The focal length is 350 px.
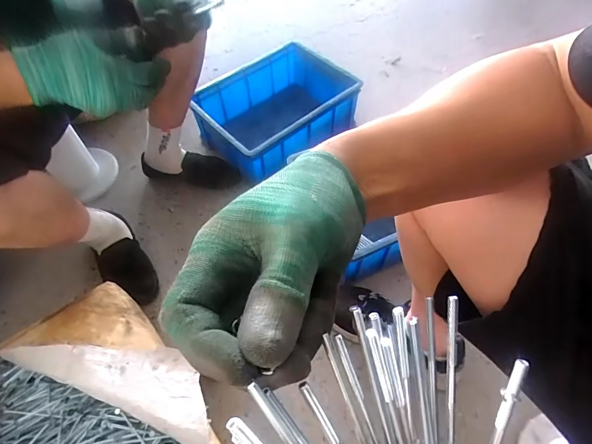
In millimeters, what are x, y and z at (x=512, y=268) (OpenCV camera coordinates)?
(220, 47, 357)

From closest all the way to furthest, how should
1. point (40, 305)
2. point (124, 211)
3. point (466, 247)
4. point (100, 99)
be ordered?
point (466, 247)
point (100, 99)
point (40, 305)
point (124, 211)

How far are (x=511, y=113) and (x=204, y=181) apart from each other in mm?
814

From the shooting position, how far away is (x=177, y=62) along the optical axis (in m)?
0.71

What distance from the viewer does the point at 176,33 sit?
484 millimetres

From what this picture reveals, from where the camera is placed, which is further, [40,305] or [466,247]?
[40,305]

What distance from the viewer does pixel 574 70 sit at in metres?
0.25

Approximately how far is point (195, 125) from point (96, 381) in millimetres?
761

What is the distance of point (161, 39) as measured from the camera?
1.621 feet

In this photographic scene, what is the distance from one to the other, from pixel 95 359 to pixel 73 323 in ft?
0.34

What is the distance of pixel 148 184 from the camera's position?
1.00 metres

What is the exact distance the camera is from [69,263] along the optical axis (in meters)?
0.86

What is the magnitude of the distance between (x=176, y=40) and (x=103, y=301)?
49.9cm

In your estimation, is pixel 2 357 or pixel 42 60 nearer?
pixel 42 60

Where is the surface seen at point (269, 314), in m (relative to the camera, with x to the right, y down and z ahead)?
(-0.012, 0.041, 0.154)

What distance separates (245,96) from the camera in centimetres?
108.9

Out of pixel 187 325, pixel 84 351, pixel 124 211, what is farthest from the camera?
pixel 124 211

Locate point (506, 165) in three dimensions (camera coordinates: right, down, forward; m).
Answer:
(0.159, -0.043, 0.267)

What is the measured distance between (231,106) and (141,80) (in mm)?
640

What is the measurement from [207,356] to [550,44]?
0.34 m

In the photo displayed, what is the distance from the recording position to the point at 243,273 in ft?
0.59

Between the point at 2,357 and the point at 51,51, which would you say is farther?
the point at 2,357

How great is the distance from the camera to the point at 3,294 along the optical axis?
826 mm
